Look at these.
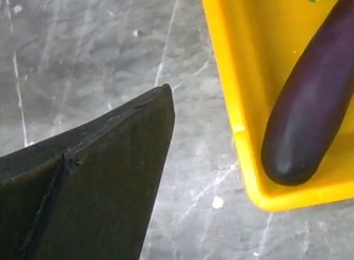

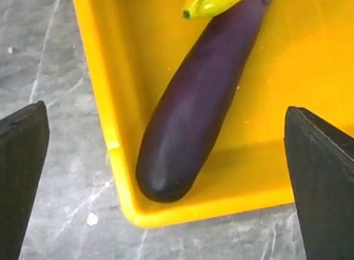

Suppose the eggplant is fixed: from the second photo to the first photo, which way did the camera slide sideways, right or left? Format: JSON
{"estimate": "left"}
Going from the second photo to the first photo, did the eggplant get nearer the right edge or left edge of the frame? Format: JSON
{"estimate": "right edge"}
